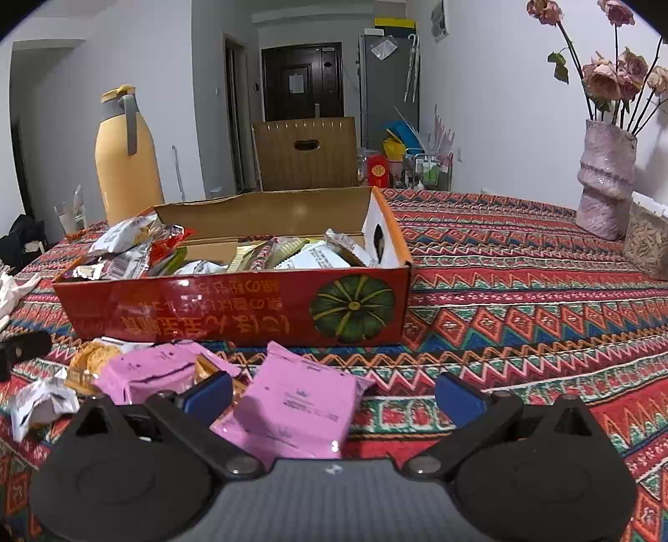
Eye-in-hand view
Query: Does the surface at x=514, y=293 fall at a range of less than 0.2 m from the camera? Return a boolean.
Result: False
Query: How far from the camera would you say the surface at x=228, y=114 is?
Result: Roughly 2.956 m
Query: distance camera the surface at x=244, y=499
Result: Roughly 0.046 m
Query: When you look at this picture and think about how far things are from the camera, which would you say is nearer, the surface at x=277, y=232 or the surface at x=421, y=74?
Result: The surface at x=277, y=232
